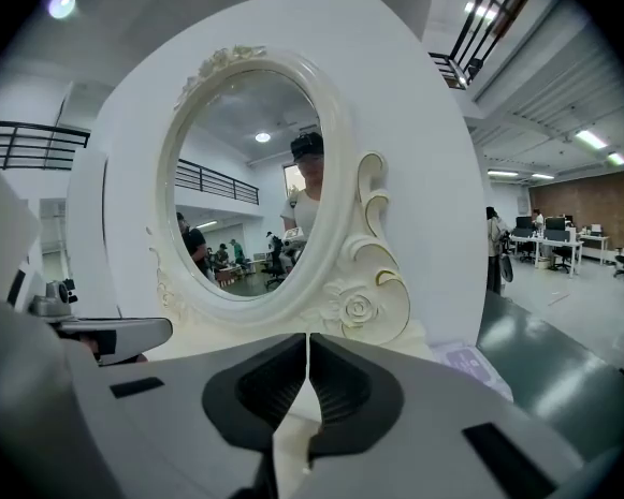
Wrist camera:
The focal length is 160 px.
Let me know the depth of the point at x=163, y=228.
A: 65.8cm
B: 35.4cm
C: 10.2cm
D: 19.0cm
B
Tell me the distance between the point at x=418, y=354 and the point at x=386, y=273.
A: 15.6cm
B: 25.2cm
A
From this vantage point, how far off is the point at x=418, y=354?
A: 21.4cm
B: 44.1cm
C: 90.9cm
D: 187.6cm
A
